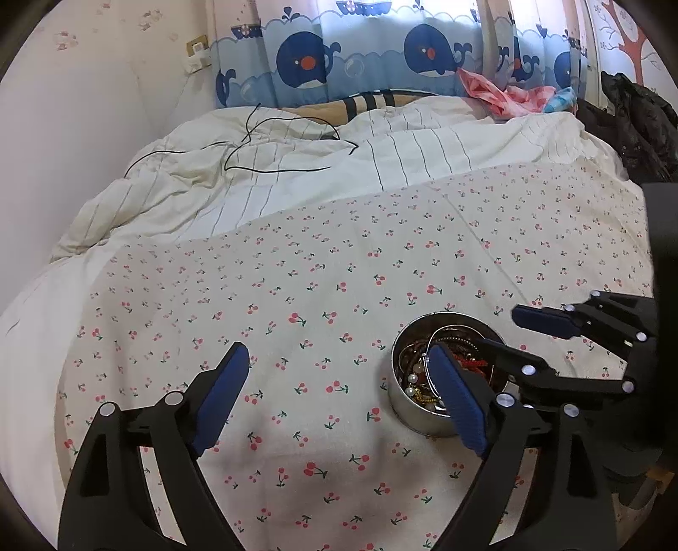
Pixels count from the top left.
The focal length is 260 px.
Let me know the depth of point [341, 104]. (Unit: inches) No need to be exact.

Depth: 30 inches.

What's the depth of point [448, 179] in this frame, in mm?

Maybe 443 millimetres.

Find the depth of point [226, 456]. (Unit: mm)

About 180 millimetres from the camera.

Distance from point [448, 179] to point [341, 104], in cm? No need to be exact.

Roughly 55 centimetres.

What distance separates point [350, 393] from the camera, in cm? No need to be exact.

21 centimetres from the camera.

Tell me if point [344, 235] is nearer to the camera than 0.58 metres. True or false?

true

